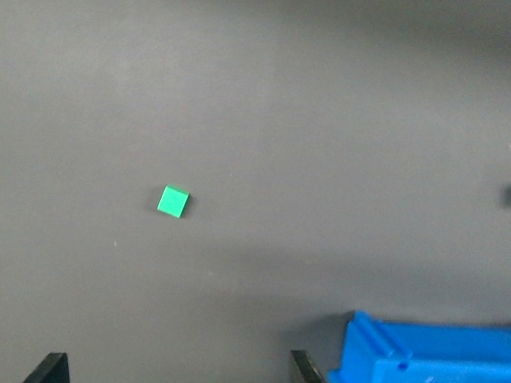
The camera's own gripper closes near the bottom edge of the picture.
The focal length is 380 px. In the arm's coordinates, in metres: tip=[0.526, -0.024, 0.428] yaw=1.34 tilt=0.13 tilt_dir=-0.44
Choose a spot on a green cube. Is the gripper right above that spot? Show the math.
Green cube: pixel (174, 200)
Spot straight below the gripper: (204, 214)
Error right in the image ≈ -0.043 m
Error up in the image ≈ 0.029 m
Image right, in the arm's axes = (cos(yaw), sin(yaw)) = (cos(1.34), sin(1.34)) = (0.229, 0.973)
Image up, in the arm's axes = (-sin(yaw), cos(yaw)) = (-0.973, 0.229)
Move = error right × image right + error up × image up = -0.043 × (0.229, 0.973) + 0.029 × (-0.973, 0.229) = (-0.038, -0.035) m
New position = tip + move = (0.526, -0.024) + (-0.038, -0.035) = (0.488, -0.059) m
Length of the move = √((-0.038)² + (-0.035)²) = 0.052 m
Lined up (within 0.02 m)? 0.052 ≥ 0.02, so no
